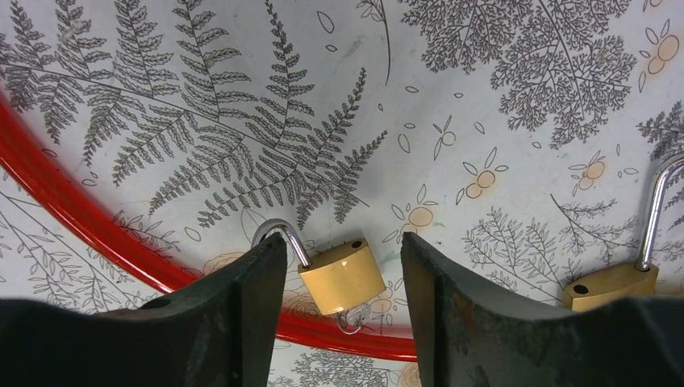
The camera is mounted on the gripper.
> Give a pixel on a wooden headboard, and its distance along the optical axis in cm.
I'd need a view that shows the wooden headboard, and this one doesn't.
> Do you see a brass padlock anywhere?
yes
